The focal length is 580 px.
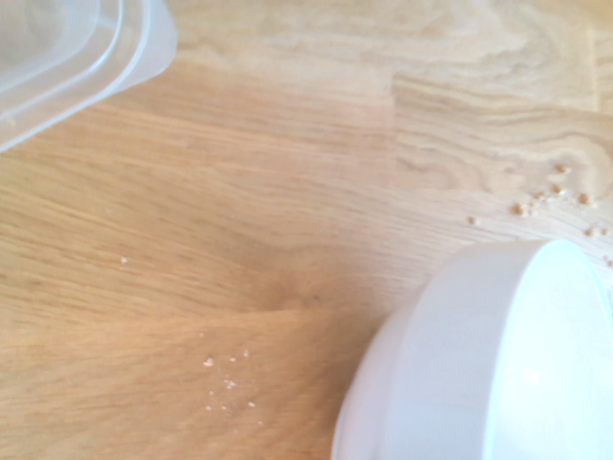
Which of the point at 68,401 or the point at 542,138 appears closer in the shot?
the point at 68,401

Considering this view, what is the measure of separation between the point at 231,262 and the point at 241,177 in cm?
3.1

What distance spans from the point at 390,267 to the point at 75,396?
126mm

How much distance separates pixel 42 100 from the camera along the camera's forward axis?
0.564 feet

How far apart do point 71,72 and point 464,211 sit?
0.558 ft

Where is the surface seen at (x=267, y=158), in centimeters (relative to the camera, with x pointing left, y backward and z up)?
(1.5, -21.4, 2.5)

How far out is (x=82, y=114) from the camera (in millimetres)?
182

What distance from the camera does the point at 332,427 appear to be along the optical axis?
0.711 feet

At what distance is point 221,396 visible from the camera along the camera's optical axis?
0.196m

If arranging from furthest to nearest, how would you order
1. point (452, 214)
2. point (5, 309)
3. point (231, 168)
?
point (452, 214) → point (231, 168) → point (5, 309)

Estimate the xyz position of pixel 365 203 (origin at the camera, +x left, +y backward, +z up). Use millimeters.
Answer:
(-23, -235, 9)

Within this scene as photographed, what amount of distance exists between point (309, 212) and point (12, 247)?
101 millimetres

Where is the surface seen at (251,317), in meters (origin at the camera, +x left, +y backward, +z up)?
(0.021, -0.205, -0.032)

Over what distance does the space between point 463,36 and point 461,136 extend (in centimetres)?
4.8

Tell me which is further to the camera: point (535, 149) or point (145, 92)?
point (535, 149)

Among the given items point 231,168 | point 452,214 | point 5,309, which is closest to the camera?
point 5,309

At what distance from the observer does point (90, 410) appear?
17.5 cm

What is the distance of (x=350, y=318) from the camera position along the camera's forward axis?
8.88 inches

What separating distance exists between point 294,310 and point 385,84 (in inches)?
4.08

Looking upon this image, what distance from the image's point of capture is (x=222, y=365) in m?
0.198

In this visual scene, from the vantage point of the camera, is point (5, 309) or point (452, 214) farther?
point (452, 214)

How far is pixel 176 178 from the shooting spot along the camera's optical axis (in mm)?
196

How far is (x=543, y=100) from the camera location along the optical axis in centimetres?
29.9
